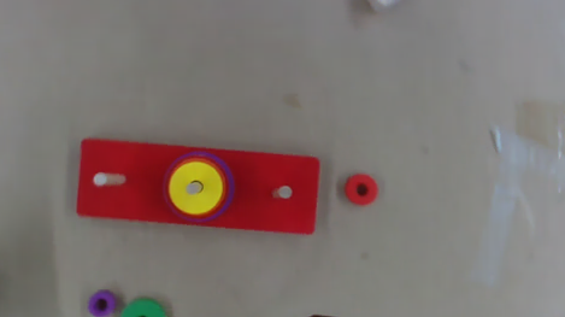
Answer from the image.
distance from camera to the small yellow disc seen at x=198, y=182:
0.37 m
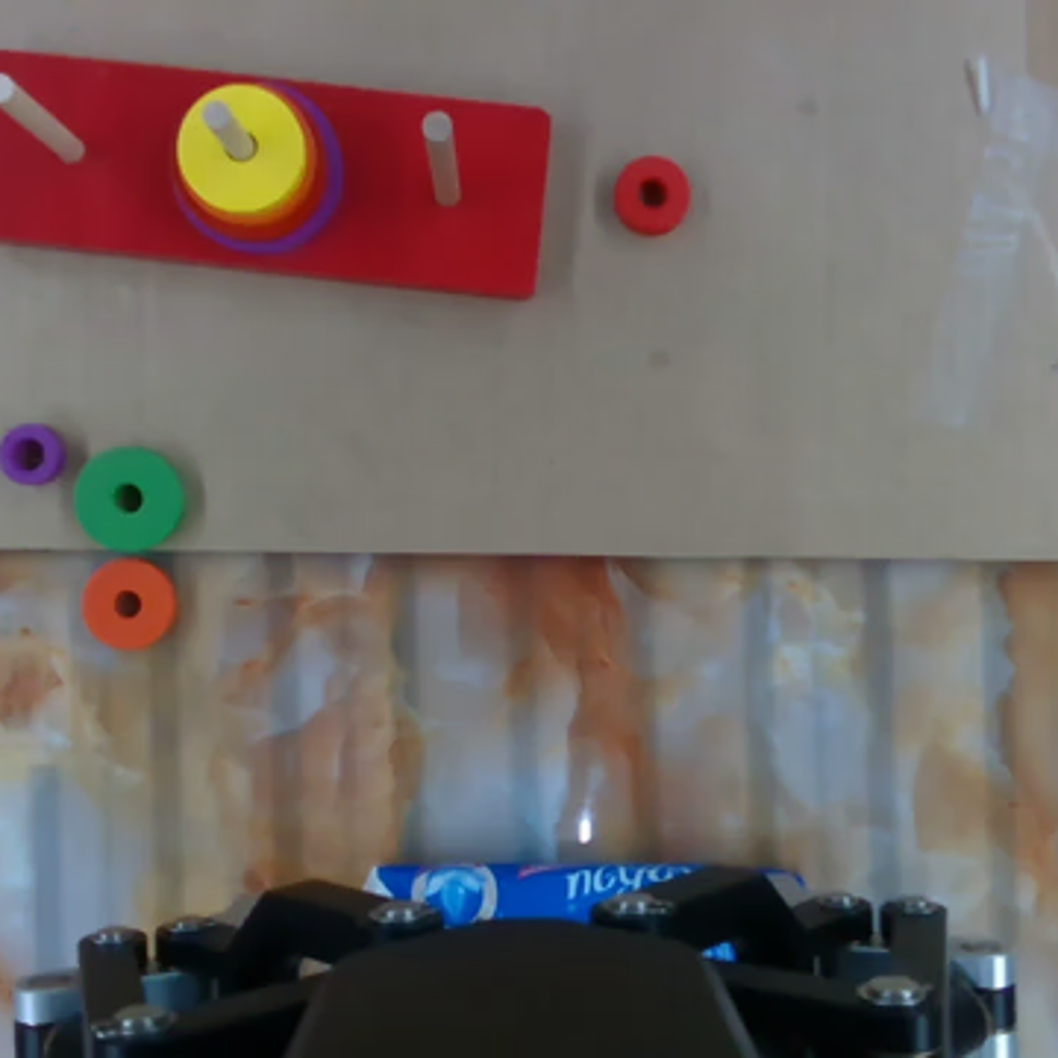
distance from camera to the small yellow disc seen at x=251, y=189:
0.39 m
